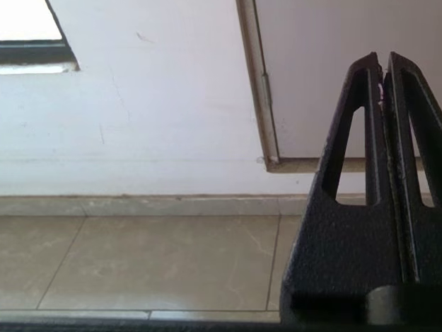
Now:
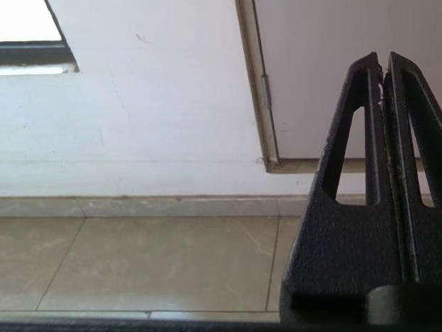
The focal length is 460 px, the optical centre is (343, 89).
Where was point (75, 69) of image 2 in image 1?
[75, 68]
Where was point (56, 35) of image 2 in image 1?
[57, 34]
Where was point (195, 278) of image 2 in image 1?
[195, 277]
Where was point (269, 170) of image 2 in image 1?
[269, 169]
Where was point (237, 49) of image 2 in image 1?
[238, 49]
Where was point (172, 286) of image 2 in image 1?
[173, 285]
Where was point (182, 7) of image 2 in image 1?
[182, 6]
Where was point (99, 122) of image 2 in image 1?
[99, 121]
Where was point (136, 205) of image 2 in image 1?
[137, 204]
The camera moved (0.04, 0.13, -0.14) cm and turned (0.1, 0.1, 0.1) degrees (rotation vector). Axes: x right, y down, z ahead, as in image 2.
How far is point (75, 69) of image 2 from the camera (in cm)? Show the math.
Match in image 1: (75, 68)
Lens distortion: small
Without the rotation = (75, 68) rotated by (-0.1, -0.1, -0.1) degrees = (74, 69)
Parallax in x = 74 - 75 = -1 px, too small to triangulate
Depth by eye ~ 116.4 cm
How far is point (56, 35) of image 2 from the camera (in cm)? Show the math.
Match in image 1: (57, 34)
Lens distortion: small
Without the rotation = (57, 34) rotated by (-0.1, -0.1, -0.1) degrees = (56, 35)
Parallax in x = 56 - 56 = 0 px, too small to triangulate
Depth by eye ~ 116.2 cm
